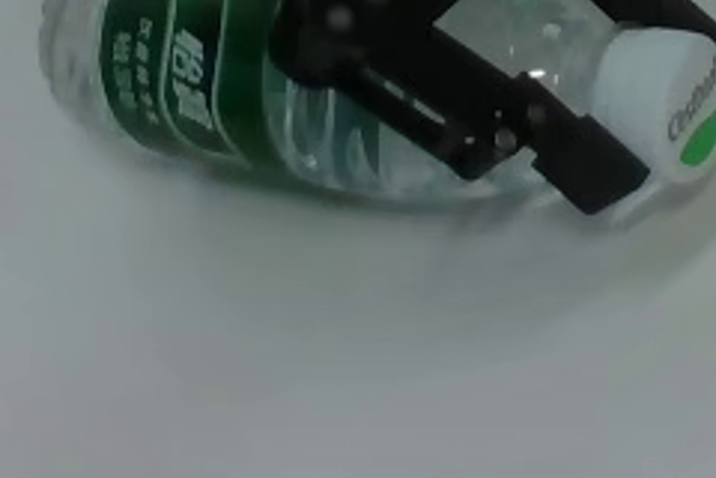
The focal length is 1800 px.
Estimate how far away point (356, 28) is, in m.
0.340
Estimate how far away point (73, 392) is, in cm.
42.2
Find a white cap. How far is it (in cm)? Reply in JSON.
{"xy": [660, 100], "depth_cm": 37.4}
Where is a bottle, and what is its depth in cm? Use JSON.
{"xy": [156, 25], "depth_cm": 42.0}
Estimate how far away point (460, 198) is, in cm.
42.2
